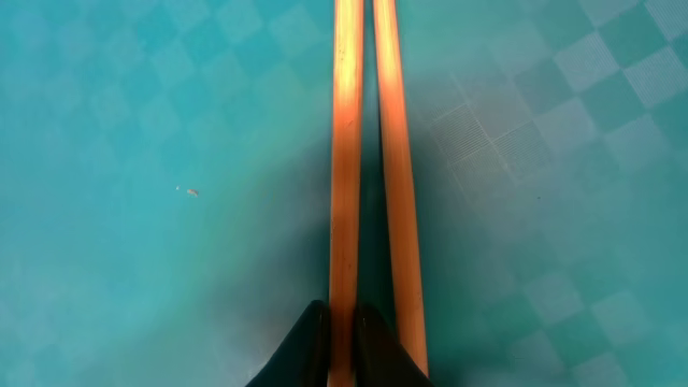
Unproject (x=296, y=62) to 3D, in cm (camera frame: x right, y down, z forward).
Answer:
(-1.3, -3.8, 10.4)

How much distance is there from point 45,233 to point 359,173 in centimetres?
10.9

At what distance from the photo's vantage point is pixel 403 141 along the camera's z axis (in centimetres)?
9.5

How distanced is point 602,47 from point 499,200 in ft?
0.158

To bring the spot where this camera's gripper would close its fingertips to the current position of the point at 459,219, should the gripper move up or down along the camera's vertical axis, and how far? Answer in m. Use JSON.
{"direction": "up", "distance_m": 0.027}

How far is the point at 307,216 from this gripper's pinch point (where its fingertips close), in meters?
0.030

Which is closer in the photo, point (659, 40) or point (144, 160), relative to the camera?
point (659, 40)

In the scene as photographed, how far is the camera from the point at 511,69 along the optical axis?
0.312ft

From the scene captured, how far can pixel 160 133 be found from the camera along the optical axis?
111mm

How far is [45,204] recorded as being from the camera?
0.117 metres

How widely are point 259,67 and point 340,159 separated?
0.130 feet

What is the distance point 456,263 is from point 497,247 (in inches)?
0.47

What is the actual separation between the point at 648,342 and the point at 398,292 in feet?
0.219

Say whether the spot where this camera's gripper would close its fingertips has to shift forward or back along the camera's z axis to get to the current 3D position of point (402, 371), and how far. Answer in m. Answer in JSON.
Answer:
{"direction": "back", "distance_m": 0.036}

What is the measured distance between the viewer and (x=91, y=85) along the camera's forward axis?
0.115 m

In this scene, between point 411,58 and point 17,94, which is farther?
point 17,94

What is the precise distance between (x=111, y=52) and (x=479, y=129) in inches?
4.68

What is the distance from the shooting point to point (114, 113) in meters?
0.113

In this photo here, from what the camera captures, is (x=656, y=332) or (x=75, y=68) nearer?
(x=656, y=332)

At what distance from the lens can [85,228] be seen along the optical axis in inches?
4.52

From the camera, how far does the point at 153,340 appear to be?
0.362ft

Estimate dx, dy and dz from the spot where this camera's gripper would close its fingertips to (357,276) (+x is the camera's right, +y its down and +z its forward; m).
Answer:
(0.005, -0.011, 0.003)

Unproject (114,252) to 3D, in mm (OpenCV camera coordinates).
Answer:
(-74, 20, 113)

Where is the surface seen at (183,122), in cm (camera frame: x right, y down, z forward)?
(-5.0, -2.2, 10.9)

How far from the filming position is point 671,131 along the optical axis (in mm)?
90
